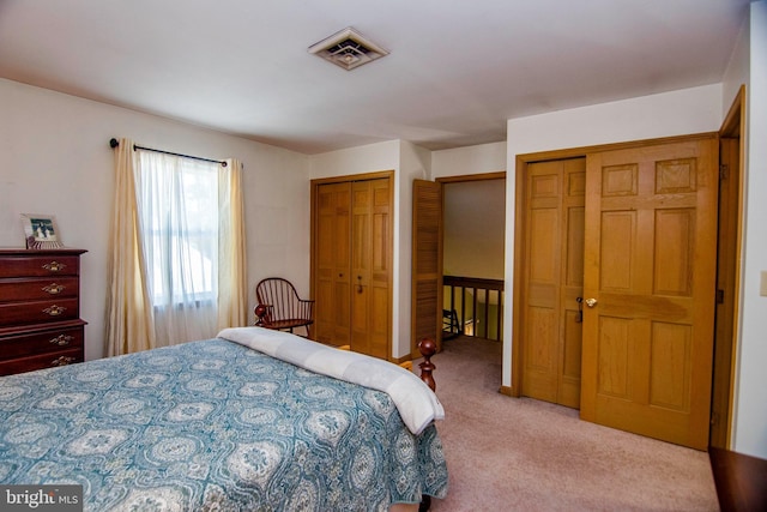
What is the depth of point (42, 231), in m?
2.730
